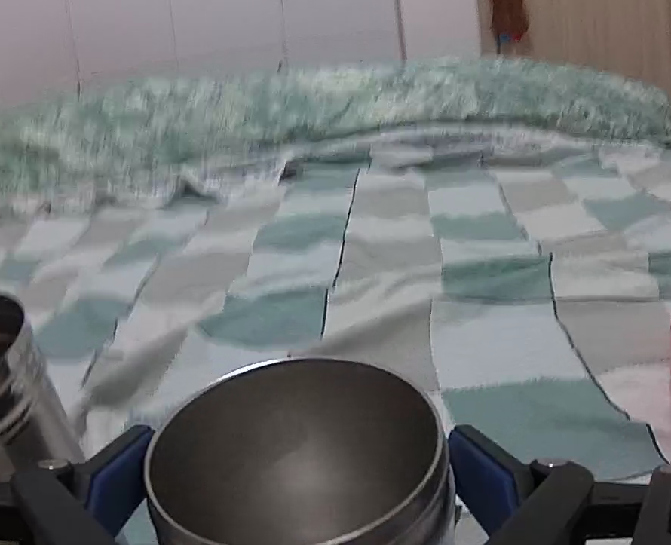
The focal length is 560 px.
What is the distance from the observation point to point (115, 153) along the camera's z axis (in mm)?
993

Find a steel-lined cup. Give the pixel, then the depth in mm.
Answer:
(298, 458), 152 mm

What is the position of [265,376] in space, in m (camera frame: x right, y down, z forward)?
(-0.020, 0.030, 0.161)

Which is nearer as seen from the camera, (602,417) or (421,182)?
(602,417)

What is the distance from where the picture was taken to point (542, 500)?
0.085 meters

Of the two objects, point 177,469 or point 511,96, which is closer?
point 177,469

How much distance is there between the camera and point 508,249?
1.753 feet

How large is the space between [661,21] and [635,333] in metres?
2.140

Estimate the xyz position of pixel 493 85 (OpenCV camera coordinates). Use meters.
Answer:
(0.276, -0.326, 0.919)

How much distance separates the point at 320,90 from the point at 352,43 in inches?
43.78

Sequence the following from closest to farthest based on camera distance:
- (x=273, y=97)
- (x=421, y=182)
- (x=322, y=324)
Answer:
(x=322, y=324), (x=421, y=182), (x=273, y=97)

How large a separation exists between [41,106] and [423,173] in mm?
873

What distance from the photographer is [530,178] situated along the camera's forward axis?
30.33 inches

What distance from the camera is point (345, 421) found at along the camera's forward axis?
15.5 cm

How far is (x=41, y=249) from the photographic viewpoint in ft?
2.326

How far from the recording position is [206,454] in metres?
0.145

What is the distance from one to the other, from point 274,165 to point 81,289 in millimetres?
422

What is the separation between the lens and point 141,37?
194.9 centimetres
